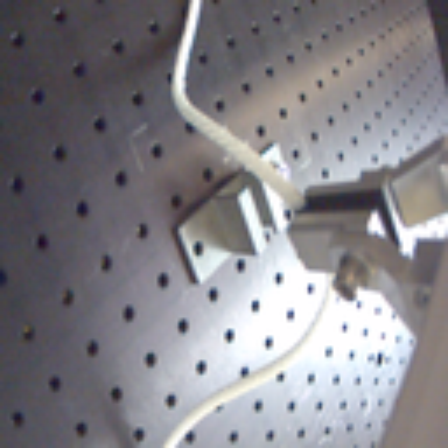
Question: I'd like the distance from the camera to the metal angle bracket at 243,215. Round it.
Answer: 20 cm.

